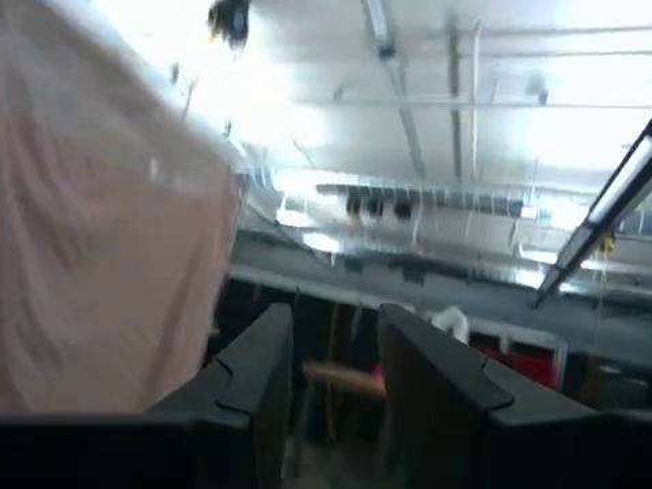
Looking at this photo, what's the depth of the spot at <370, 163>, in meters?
4.28 m

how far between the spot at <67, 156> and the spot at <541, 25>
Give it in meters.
2.58 m

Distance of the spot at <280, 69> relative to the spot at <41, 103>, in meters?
2.59 m

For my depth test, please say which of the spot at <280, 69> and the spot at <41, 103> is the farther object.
The spot at <280, 69>

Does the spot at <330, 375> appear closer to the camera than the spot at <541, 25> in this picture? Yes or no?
No

